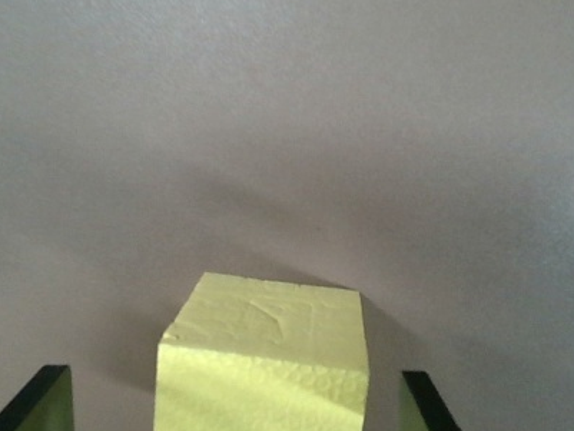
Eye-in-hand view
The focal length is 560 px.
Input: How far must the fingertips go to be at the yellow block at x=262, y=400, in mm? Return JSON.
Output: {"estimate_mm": 13}
